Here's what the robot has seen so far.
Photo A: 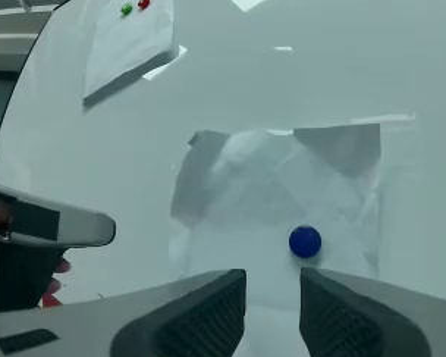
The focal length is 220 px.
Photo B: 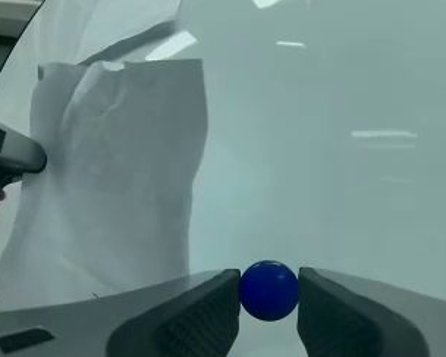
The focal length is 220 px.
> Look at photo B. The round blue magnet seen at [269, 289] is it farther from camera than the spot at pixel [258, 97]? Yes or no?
No.
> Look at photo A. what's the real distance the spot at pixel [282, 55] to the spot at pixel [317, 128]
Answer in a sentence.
Taking depth into account, the spot at pixel [282, 55] and the spot at pixel [317, 128] are 10.9 centimetres apart.
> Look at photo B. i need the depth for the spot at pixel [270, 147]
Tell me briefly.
The spot at pixel [270, 147] sits 17.5 centimetres from the camera.
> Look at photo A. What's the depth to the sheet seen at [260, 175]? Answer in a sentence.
In camera coordinates, the sheet seen at [260, 175] has a depth of 21.9 centimetres.
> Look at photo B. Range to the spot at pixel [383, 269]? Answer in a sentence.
The distance between the lens and the spot at pixel [383, 269] is 12.9 centimetres.
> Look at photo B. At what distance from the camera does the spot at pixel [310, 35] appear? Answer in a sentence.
The estimated depth of the spot at pixel [310, 35] from the camera is 18.5 centimetres.
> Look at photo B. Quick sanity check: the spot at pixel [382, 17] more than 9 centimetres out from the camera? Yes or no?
Yes.
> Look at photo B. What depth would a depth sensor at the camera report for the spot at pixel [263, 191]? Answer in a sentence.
In camera coordinates, the spot at pixel [263, 191] has a depth of 17.2 centimetres.
